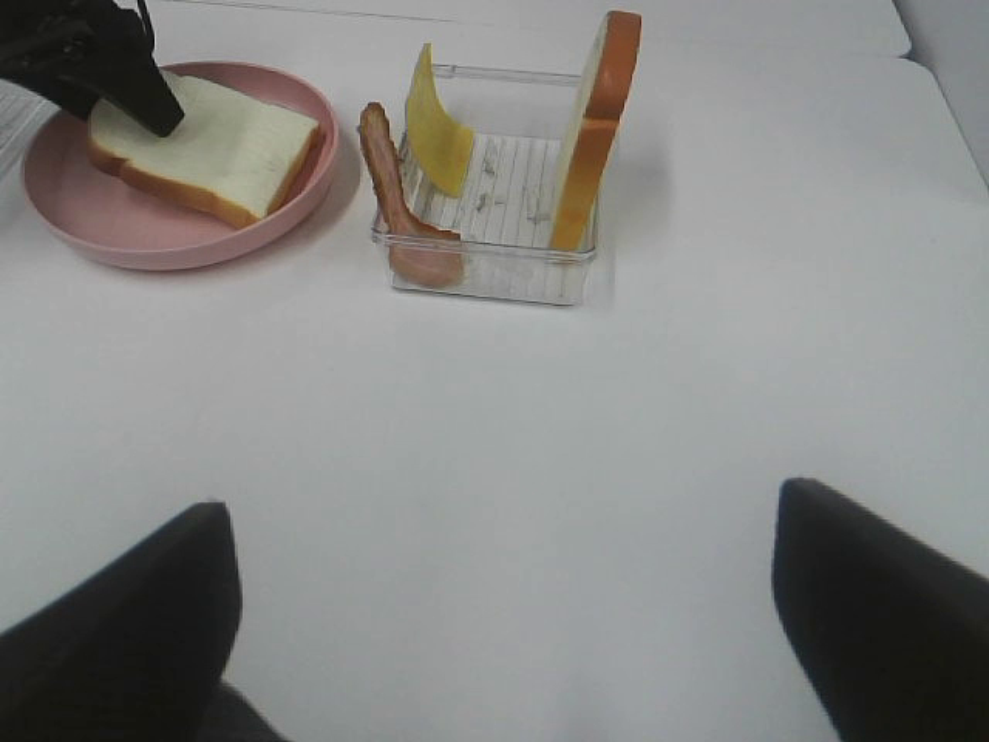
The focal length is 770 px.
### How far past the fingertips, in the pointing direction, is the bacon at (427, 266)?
0.348 meters

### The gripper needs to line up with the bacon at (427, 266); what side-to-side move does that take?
left by 0.033 meters

